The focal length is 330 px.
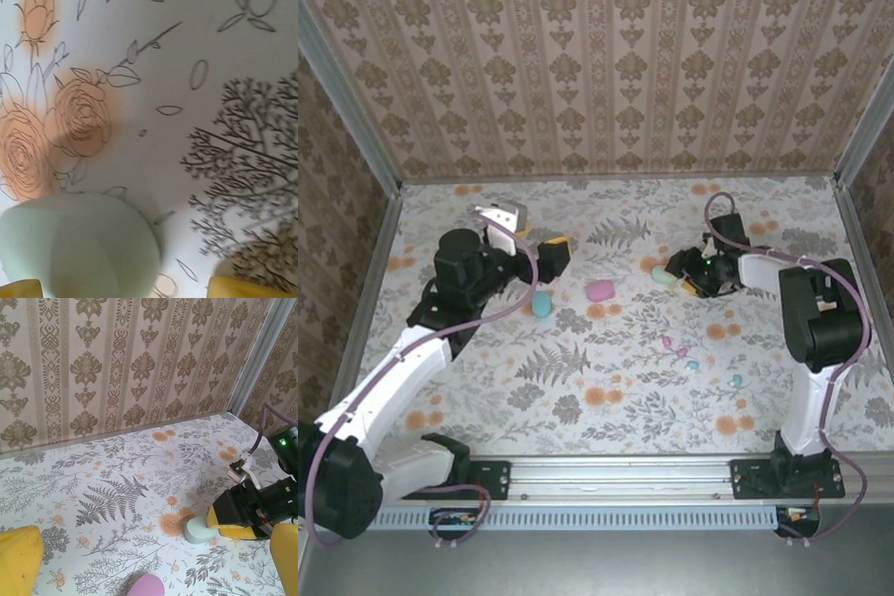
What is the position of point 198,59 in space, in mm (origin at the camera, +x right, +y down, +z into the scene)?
(12, -22, 83)

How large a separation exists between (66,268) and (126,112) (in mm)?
48

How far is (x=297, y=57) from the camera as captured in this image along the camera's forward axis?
0.233 ft

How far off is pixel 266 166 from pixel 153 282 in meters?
0.05

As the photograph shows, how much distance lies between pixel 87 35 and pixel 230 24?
1.79 inches

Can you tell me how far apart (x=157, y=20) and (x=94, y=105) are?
33 mm

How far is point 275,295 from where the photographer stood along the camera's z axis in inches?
3.03

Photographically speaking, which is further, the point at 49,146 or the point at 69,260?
the point at 49,146

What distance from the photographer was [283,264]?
8.0cm

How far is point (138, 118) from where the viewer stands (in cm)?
9.7

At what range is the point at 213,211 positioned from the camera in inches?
3.49

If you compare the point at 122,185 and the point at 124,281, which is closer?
the point at 124,281

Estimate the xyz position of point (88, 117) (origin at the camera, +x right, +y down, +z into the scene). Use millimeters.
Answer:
(-20, -11, 108)

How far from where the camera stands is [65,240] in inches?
3.41

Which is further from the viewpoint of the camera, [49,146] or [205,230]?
[49,146]

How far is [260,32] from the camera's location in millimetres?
74

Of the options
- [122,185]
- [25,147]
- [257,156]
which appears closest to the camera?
[257,156]

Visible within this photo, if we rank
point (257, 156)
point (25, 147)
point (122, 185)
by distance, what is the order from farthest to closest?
point (25, 147) → point (122, 185) → point (257, 156)

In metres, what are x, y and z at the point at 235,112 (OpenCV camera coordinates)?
(0.020, -0.009, 0.080)

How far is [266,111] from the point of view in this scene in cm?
7.7

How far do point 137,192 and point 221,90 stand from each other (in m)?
0.04

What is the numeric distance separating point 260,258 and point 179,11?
6.5cm

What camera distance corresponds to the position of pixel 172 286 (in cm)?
10.1
